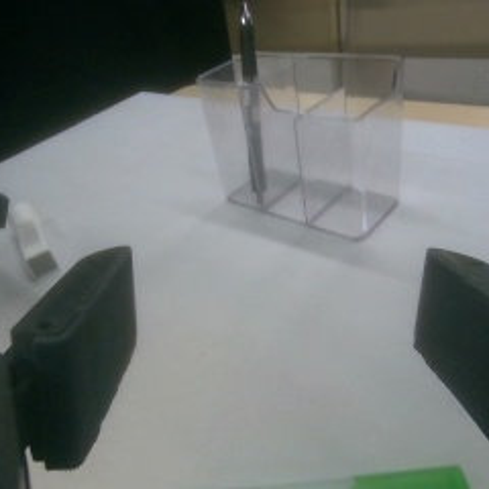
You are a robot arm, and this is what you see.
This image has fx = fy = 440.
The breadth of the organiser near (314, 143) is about 13.3 cm.
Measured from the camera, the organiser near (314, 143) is 27.2 cm away.
